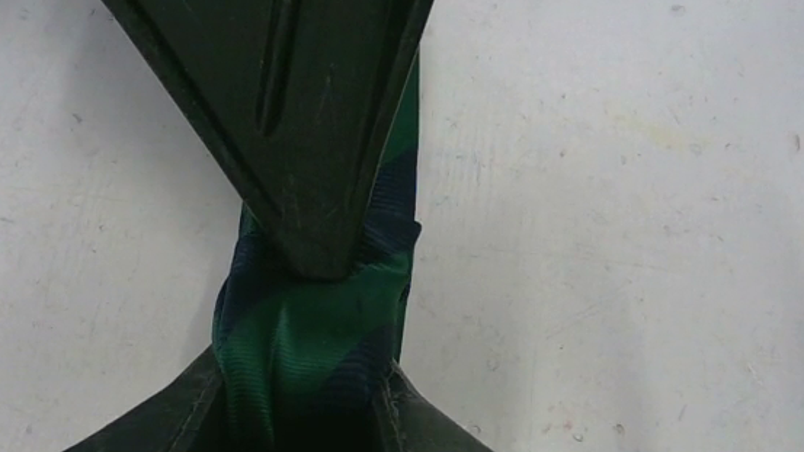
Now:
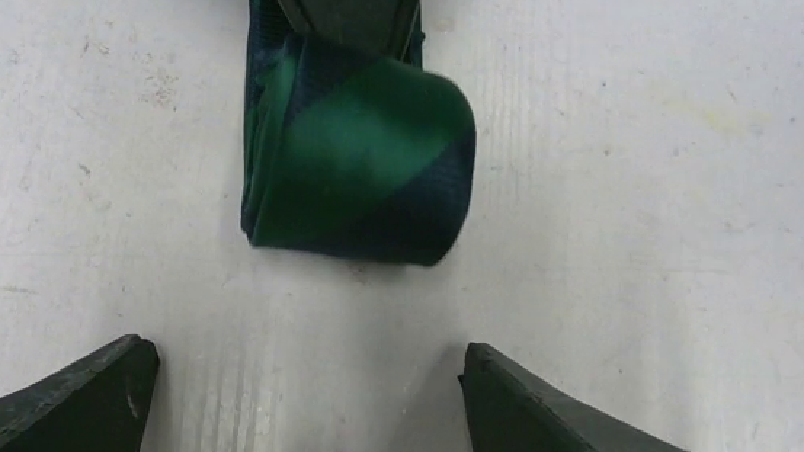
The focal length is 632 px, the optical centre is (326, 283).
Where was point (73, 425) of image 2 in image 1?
on the gripper
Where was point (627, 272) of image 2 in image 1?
[573, 260]
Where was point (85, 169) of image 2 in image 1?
[78, 117]
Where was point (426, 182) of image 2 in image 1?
moved
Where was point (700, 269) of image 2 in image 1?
[639, 264]
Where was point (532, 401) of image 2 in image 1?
on the gripper
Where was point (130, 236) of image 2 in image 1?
[113, 181]
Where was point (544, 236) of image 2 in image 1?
[500, 220]
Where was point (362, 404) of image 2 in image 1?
hidden
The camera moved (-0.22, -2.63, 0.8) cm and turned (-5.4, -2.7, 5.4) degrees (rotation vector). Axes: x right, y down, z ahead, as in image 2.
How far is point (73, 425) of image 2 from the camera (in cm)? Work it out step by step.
Match in image 1: it moves with the camera, so can't triangulate
Estimated depth ~ 10.5 cm
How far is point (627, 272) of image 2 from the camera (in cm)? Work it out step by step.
Match in image 1: (573, 260)
Lens distortion: small
Without the rotation = (573, 260) rotated by (5.4, 2.7, -5.4) degrees = (604, 174)
Shift in y = 174 - 272 = -98 px
Pixels from centre = 174 - 283 = -109 px
Depth = (focal length * move down - pixels from centre * move ahead) / shift = (632 * (-2.63) - (-109) * 0.8) / (-98) = (-1662.16 - (-87.2)) / (-98) = -1574.96 / (-98) = 16.1 cm
